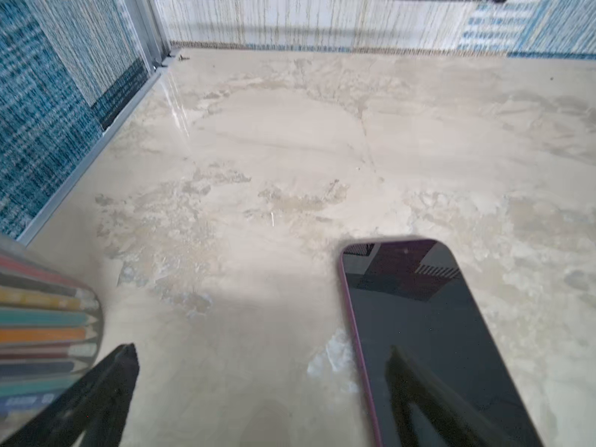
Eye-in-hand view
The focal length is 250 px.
- distance gripper fingertips→the purple-edged phone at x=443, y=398 (mm)? Answer in a sentence.
- The Euclidean distance from the gripper fingertips to the purple-edged phone is 56 millimeters.
